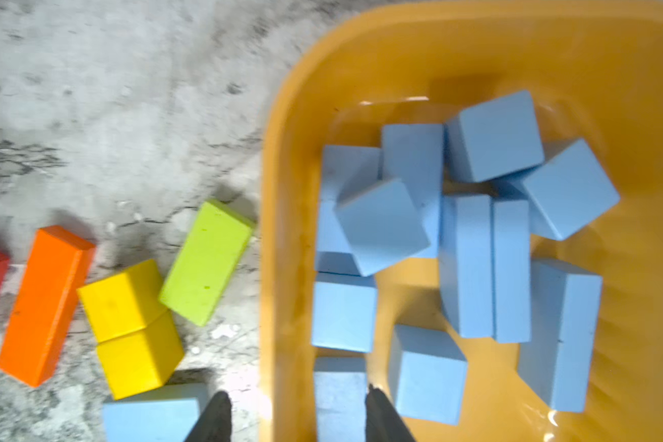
Operator: Confirm or deny: the blue cube at (343, 298) is wider than 1 centimetre.
Robot: yep
Operator: distance camera the blue block at (492, 133)
A rough figure will do. Write numbers in words.
Robot: fifteen centimetres
Operator: What's the depth of the blue brick at (428, 362) in this frame? A rough figure will do. Write numbers in words.
Robot: sixteen centimetres
